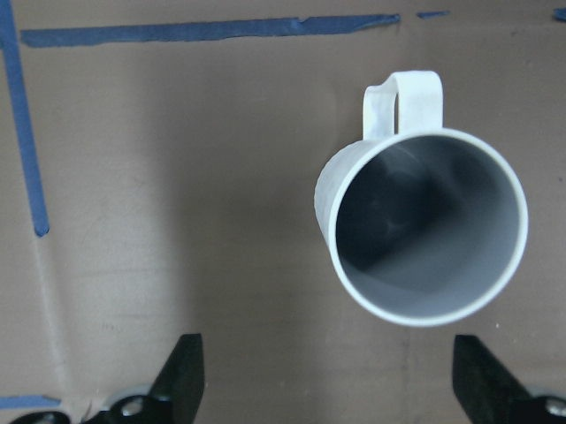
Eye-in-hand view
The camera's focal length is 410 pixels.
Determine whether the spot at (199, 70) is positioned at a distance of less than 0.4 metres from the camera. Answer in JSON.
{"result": true}

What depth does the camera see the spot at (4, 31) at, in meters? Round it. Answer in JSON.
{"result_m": 0.23}

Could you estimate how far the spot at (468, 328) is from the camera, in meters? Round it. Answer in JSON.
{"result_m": 0.28}

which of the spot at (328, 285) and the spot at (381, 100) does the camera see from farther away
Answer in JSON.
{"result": "spot at (328, 285)"}

